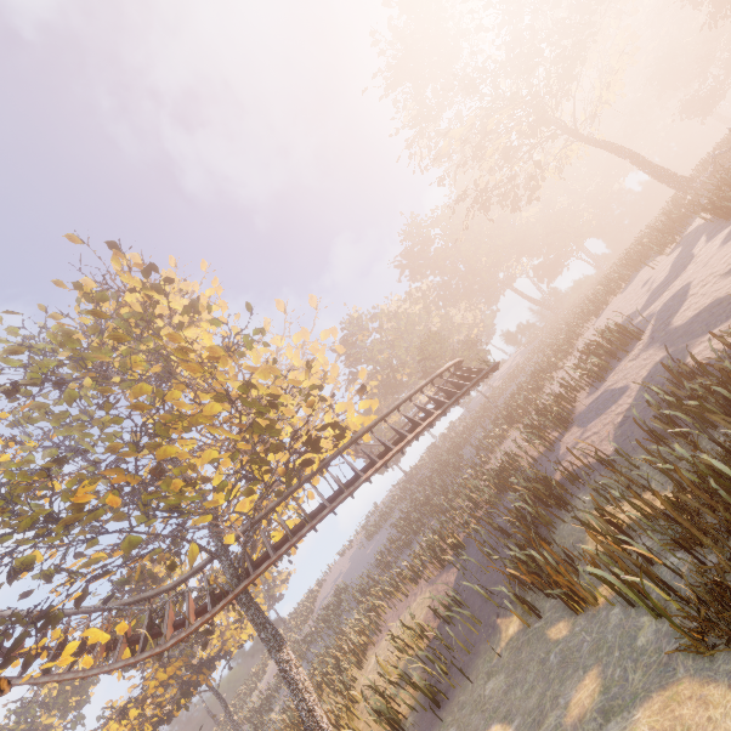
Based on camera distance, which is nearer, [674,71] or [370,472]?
[370,472]

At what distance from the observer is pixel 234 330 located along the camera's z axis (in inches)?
533

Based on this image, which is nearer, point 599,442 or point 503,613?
point 503,613

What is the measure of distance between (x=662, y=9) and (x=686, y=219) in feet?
112

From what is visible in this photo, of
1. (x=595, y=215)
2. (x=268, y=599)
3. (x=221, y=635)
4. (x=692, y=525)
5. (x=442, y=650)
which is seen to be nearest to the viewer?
(x=692, y=525)

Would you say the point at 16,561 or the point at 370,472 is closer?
the point at 16,561

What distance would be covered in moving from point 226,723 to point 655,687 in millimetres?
61745

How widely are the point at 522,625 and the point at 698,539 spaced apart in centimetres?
543

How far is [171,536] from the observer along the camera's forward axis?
1361 cm

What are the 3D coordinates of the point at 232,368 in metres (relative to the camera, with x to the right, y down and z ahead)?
(-4.30, 0.08, 12.54)

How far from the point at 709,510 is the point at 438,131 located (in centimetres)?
3490

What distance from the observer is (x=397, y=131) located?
34.0 m

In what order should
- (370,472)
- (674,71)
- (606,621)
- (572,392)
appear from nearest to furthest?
1. (606,621)
2. (370,472)
3. (572,392)
4. (674,71)

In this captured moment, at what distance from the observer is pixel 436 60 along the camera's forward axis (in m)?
29.0

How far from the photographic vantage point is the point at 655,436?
926cm

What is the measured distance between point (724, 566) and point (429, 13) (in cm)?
3791

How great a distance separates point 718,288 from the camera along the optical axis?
1290cm

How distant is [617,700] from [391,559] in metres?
31.1

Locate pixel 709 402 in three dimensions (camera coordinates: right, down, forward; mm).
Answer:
(6516, 690, 7381)

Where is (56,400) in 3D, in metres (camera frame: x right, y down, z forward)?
(-11.81, 1.30, 14.86)

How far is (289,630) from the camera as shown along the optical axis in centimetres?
5100

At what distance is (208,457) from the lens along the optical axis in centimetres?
1259

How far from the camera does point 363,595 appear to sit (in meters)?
29.9
